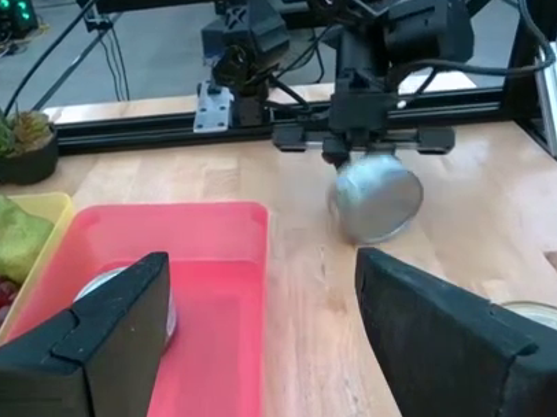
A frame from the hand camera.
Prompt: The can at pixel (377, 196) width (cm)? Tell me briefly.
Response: In reality, the can at pixel (377, 196) is 8.9 cm wide.

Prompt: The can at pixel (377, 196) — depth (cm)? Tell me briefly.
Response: The depth of the can at pixel (377, 196) is 41.1 cm.

